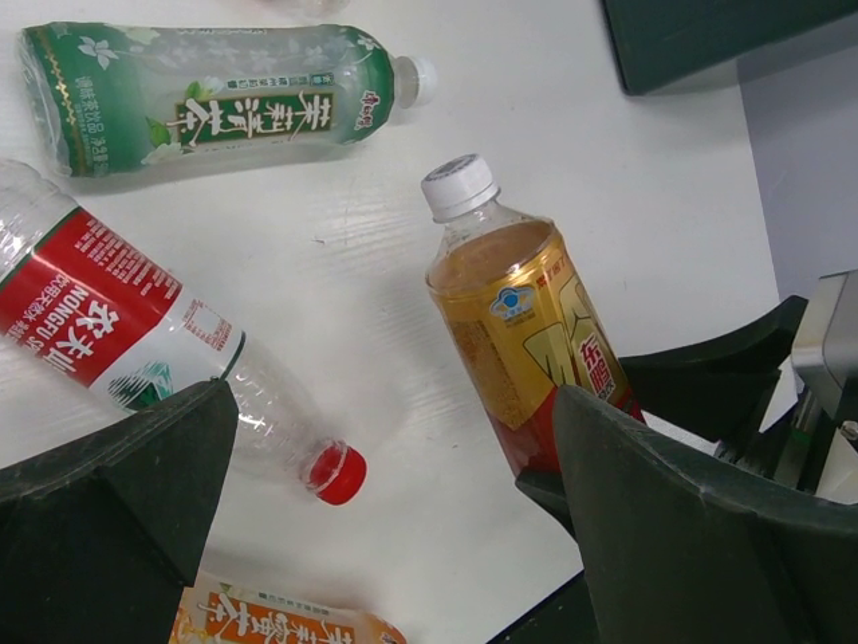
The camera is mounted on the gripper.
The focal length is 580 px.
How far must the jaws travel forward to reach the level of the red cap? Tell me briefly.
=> Still 5.8cm.
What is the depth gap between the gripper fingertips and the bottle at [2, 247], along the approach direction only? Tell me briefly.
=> Something like 7.7cm.
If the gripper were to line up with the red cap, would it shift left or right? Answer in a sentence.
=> I'm going with left.
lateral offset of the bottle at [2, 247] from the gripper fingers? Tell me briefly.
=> Maybe 15.0cm to the left.
